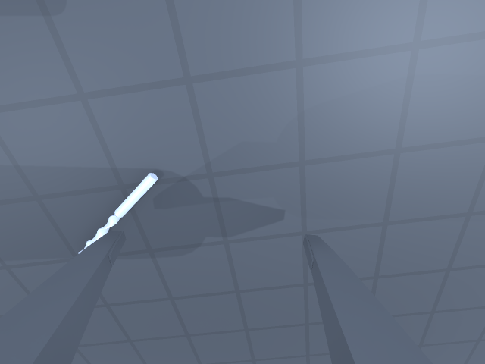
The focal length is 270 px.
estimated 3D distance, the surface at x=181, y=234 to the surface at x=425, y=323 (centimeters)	21.1
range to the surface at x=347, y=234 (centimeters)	17.1
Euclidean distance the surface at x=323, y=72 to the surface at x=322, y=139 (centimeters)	3.2
